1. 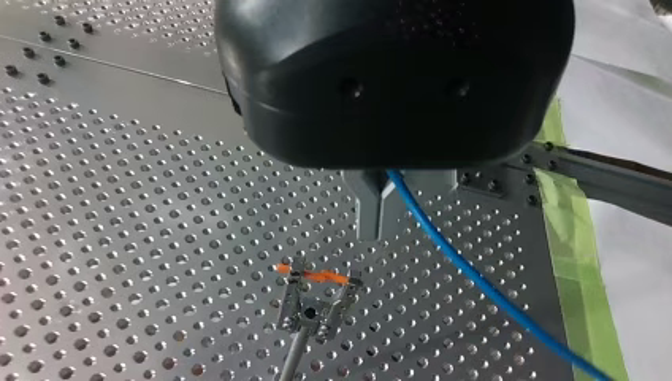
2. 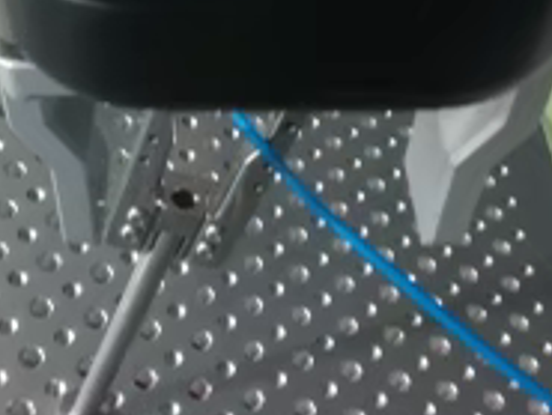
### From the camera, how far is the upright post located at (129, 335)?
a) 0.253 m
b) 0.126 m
a

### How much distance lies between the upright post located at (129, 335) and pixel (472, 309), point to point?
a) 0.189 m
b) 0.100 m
a

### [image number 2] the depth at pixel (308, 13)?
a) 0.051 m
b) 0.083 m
b

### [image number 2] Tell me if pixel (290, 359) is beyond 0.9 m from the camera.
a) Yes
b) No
b

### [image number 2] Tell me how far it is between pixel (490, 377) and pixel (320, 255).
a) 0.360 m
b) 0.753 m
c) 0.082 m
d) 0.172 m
c

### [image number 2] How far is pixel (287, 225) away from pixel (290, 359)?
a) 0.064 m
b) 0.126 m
a

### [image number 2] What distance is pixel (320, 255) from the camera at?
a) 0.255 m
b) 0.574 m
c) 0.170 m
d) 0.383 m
d

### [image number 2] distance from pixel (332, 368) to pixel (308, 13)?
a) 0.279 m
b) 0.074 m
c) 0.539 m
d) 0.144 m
a

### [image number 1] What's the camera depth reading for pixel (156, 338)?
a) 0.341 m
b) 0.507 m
a

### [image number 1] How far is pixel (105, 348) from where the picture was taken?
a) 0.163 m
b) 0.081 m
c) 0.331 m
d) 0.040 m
c

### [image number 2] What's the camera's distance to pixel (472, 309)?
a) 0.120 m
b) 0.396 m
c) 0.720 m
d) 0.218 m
b

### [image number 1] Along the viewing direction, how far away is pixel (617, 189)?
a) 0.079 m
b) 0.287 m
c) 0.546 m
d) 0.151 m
c

